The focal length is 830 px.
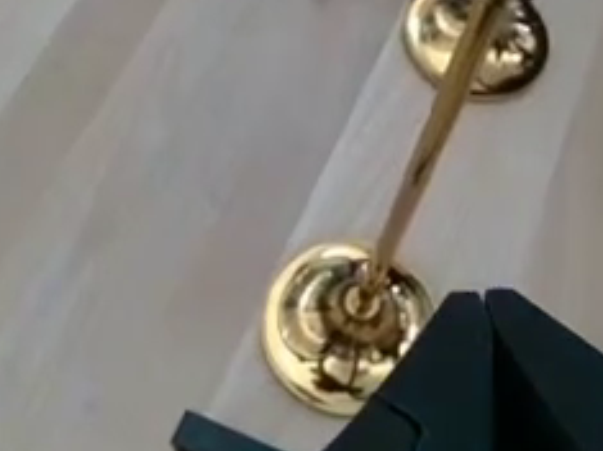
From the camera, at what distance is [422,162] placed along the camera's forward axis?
19.6 centimetres

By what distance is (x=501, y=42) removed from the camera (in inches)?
14.19

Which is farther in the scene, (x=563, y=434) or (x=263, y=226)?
(x=263, y=226)

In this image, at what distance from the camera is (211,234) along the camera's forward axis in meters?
0.482

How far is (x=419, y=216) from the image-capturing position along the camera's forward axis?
0.336 m

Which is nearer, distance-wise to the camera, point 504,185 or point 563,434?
point 563,434

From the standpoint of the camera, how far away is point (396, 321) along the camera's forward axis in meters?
0.308

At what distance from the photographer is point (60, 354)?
17.74 inches

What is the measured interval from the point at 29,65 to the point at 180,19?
9.5 centimetres

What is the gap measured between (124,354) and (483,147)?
223mm

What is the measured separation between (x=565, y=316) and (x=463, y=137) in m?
0.087

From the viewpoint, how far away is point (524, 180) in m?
0.346

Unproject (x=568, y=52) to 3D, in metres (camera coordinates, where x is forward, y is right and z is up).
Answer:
(0.374, 0.125, 0.081)

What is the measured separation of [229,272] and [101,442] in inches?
4.26

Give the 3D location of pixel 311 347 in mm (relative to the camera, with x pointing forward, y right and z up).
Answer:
(305, 5, -44)

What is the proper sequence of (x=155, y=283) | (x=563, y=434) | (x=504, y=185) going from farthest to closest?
(x=155, y=283) > (x=504, y=185) > (x=563, y=434)

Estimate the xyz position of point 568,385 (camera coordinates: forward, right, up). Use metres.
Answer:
(0.076, 0.025, -0.015)

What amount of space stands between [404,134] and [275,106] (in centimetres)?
18.1

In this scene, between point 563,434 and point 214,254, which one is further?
point 214,254

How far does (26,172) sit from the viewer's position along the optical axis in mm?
486

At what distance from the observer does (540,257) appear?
1.094 ft

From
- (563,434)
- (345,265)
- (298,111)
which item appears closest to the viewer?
(563,434)

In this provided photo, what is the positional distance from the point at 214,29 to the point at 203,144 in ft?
0.270
